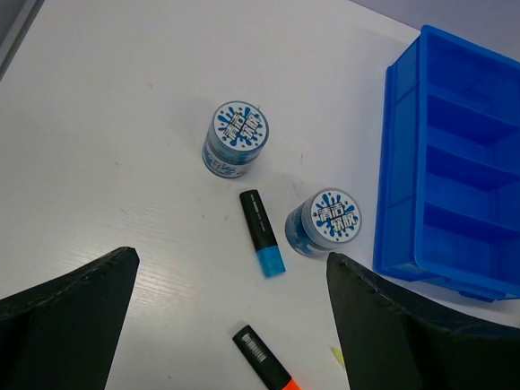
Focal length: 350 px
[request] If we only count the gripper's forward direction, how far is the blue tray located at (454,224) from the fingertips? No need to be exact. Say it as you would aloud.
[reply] eight inches
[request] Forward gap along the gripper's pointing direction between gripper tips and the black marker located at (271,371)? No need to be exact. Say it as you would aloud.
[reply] one inch
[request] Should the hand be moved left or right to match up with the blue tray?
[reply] right
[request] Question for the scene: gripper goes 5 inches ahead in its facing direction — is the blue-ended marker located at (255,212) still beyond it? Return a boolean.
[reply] true
